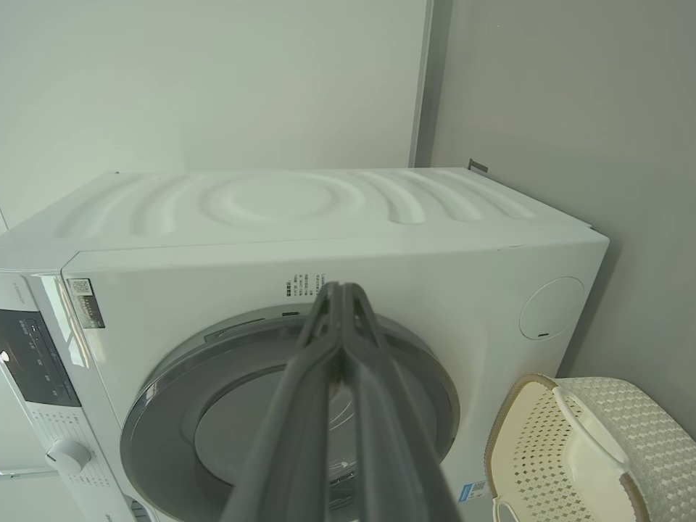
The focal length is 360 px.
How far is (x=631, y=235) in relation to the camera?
46.3cm

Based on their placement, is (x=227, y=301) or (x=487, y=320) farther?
(x=487, y=320)

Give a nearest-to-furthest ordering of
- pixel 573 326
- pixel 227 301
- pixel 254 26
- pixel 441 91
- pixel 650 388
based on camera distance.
pixel 227 301, pixel 650 388, pixel 573 326, pixel 254 26, pixel 441 91

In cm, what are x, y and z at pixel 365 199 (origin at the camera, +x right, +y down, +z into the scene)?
(2.4, -8.5, 50.1)

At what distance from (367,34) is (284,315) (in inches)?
28.45

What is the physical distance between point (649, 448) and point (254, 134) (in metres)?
0.876

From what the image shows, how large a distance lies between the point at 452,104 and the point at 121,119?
2.584 feet

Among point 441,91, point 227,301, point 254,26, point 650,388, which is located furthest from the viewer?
point 441,91

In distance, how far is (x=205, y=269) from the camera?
0.356 meters

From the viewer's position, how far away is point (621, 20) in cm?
46.5

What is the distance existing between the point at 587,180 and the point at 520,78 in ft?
0.840

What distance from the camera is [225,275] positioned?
364mm

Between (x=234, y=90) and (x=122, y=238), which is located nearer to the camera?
(x=122, y=238)

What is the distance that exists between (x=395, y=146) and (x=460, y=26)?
31.4 centimetres

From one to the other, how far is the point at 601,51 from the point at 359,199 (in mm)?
391

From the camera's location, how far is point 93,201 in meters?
0.486

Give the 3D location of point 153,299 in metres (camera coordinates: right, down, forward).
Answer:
(-0.201, 0.040, 0.360)

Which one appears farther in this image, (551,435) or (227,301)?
(551,435)

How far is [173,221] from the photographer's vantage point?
1.395ft

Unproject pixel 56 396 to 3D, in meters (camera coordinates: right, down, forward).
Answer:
(-0.337, 0.158, 0.391)

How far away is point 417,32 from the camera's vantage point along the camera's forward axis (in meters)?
0.828

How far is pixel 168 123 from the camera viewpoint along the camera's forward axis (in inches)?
31.60

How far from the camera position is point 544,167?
2.002 ft
